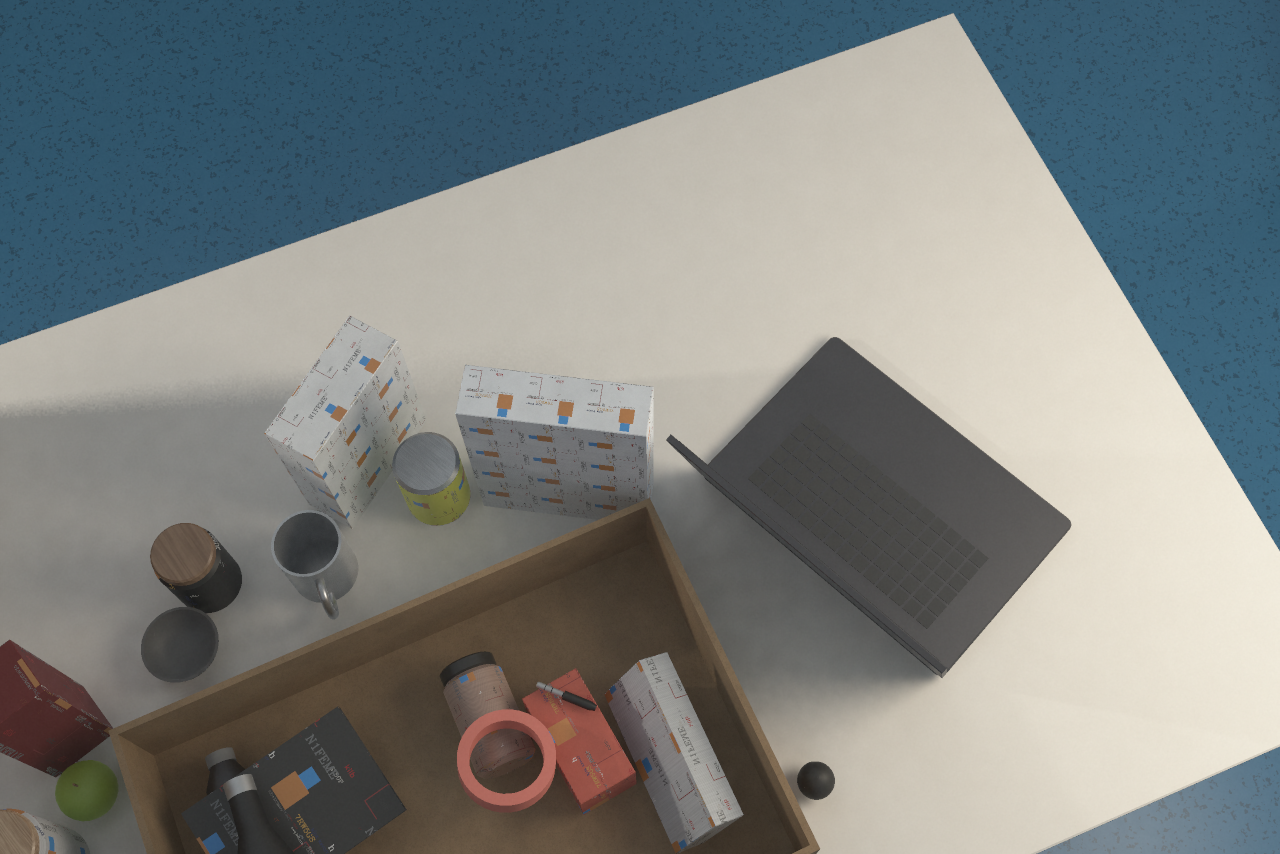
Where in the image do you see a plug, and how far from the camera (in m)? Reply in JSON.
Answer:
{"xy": [568, 697], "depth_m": 1.529}

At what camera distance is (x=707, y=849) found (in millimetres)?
1551

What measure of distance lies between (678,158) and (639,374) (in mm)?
308

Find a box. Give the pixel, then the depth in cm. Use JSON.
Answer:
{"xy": [582, 744], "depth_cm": 152.2}

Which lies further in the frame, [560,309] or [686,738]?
[560,309]

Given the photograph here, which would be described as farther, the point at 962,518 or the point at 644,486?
the point at 962,518

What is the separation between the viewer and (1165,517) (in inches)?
66.64

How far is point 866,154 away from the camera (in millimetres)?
1886

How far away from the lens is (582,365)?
1.77 m

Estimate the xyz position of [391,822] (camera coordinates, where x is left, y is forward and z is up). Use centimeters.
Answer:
(26.3, 156.4, -41.9)

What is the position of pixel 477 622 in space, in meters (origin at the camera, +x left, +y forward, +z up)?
(0.182, 1.648, -0.218)

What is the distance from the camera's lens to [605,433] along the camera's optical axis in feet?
4.76

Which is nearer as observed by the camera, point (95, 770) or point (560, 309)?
point (95, 770)

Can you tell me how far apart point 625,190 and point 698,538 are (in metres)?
0.47

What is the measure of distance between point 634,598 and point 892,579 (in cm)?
29.0

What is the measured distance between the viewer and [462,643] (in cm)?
163.9

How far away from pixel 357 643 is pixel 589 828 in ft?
1.03

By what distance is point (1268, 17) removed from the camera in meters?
2.71

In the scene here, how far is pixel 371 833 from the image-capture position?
1501 mm
